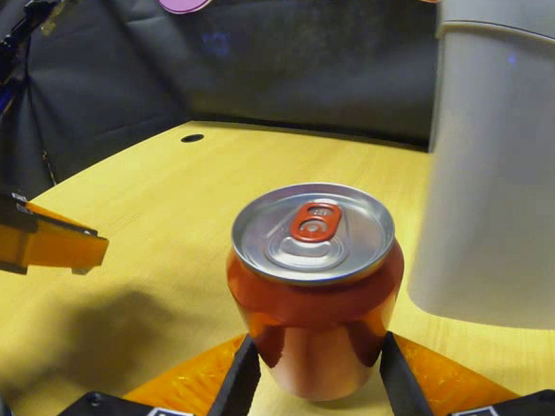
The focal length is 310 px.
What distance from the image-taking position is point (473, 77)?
5.22 inches

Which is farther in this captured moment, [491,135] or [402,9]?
[402,9]

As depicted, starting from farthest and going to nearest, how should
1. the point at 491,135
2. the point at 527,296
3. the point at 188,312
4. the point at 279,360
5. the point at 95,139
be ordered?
the point at 95,139
the point at 188,312
the point at 527,296
the point at 491,135
the point at 279,360

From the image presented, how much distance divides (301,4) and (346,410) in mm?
654

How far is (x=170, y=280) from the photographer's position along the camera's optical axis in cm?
29.4

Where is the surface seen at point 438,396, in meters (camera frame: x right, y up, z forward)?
(0.054, -0.076, 0.077)

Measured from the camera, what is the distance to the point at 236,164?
52.4 cm

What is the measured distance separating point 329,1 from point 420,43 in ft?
0.61

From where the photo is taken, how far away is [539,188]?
132 millimetres

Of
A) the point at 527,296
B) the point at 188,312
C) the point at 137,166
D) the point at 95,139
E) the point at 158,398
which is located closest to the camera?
the point at 158,398

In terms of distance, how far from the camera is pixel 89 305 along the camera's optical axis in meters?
0.27

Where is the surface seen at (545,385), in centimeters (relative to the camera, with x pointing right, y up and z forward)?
(21.1, -16.7, 13.0)

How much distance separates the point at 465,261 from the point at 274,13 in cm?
57.3

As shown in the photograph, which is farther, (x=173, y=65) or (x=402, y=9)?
(x=173, y=65)

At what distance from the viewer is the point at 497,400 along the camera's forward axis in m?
0.06

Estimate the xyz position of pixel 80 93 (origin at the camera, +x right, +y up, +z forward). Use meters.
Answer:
(-0.497, 0.314, 0.579)

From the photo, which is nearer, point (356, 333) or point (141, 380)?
point (356, 333)

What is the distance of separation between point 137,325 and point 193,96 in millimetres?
610

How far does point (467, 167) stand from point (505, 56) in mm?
83

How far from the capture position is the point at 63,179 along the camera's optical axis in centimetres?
72.2

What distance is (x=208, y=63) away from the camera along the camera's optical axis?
0.60m

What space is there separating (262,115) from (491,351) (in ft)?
2.12

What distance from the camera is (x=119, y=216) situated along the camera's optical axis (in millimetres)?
410
